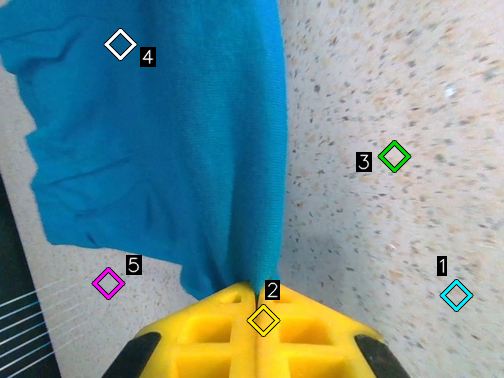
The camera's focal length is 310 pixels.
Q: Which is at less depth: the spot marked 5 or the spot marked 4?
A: The spot marked 4.
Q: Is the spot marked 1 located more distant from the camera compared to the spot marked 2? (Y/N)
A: Y.
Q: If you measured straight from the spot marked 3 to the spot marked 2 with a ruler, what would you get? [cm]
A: 11.6 cm.
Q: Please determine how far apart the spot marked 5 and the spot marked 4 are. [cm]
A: 25.3 cm.
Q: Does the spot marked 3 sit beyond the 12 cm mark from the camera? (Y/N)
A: Y.
